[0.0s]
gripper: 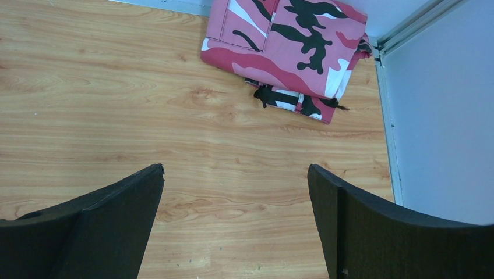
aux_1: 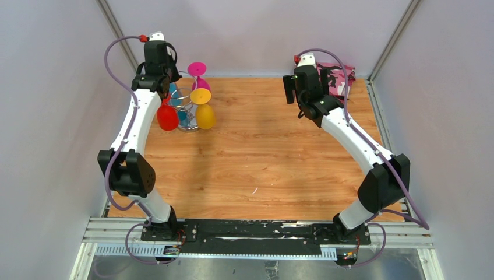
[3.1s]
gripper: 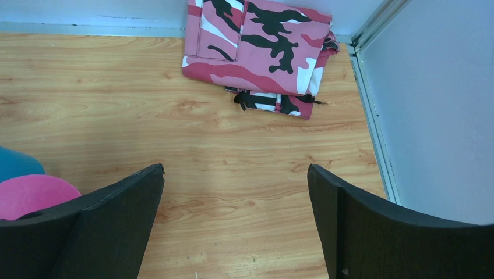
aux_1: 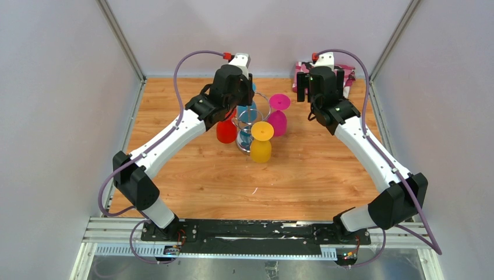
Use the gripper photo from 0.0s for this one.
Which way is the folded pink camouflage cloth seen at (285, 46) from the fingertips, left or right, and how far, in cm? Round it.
It comes to 7 cm right.
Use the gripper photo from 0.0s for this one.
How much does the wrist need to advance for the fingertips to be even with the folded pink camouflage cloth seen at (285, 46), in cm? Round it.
28 cm from the fingertips.
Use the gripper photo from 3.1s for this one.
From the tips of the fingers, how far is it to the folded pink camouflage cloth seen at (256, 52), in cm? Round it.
About 33 cm from the folded pink camouflage cloth seen at (256, 52).
